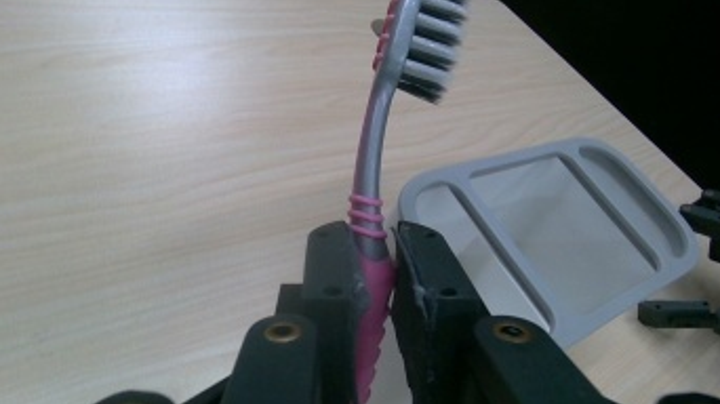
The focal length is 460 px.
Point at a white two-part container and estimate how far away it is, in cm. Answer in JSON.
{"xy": [563, 228], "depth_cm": 24.4}
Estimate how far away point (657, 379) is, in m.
0.307
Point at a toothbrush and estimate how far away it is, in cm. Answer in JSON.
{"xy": [420, 38], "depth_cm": 9.4}
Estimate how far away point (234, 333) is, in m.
0.232
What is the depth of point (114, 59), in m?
0.316
